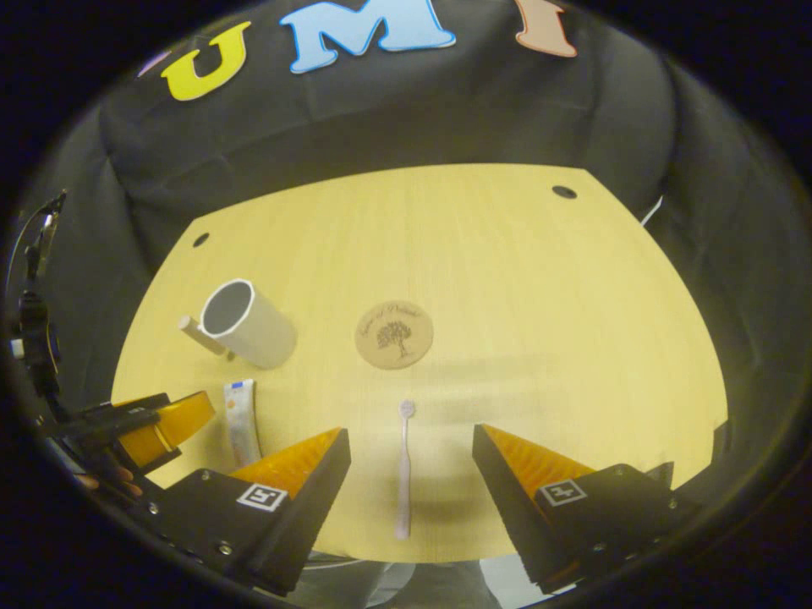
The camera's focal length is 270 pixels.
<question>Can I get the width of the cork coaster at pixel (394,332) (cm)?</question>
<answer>8.3</answer>
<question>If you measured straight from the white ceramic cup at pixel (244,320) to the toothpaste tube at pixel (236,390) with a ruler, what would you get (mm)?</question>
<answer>121</answer>
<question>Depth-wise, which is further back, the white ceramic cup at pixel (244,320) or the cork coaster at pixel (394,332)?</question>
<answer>cork coaster</answer>
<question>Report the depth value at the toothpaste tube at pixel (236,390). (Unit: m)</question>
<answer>0.257</answer>
